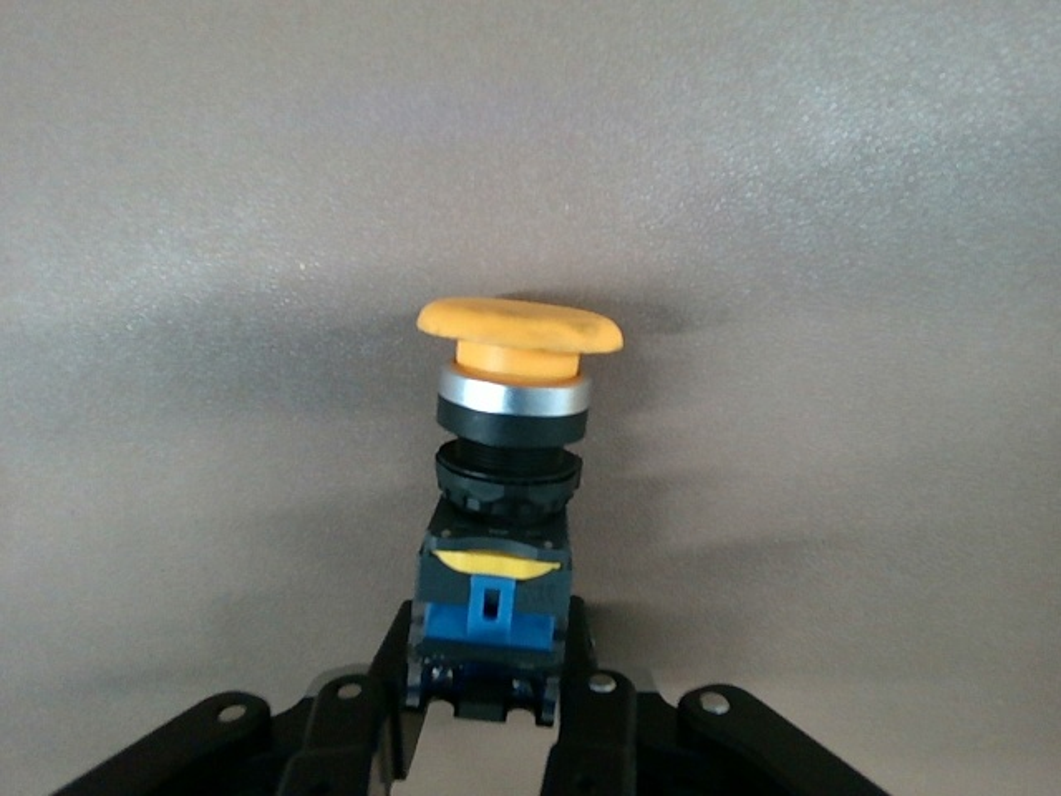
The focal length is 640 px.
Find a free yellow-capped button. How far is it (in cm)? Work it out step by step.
Location: (514, 340)
Edge pixels: (435, 335), (619, 348)
Size in the image = √((619 − 435)² + (348 − 335)²) = 184 px
Actual size ≈ 3.3 cm
Distance from the camera = focal length × actual size ÷ size in the image = 640 × 3.3 ÷ 184 = 11.5 cm
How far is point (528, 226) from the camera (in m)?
0.14
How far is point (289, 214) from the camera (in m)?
0.14
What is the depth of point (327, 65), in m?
0.14
